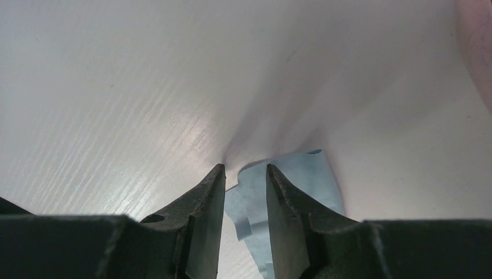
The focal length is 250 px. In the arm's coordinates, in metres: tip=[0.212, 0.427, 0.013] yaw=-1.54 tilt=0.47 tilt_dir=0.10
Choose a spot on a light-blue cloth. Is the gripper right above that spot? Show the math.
Light-blue cloth: at (304, 168)
Where the gripper would land: (245, 165)
Error right in the image ≈ 0.037 m
Error up in the image ≈ -0.002 m
Image right, in the arm's axes = (cos(yaw), sin(yaw)) = (cos(-1.54), sin(-1.54)) = (0.031, -1.000)
Image up, in the arm's axes = (-sin(yaw), cos(yaw)) = (1.000, 0.031)
Move = error right · image right + error up · image up = 0.037 · (0.031, -1.000) + (-0.002) · (1.000, 0.031) = (-0.001, -0.037) m
Target = tip + move = (0.212, 0.427) + (-0.001, -0.037) = (0.211, 0.390) m
Distance to move = √((-0.001)² + (-0.037)²) = 0.037 m
Lined up (within 0.02 m)? 0.037 ≥ 0.02, so no
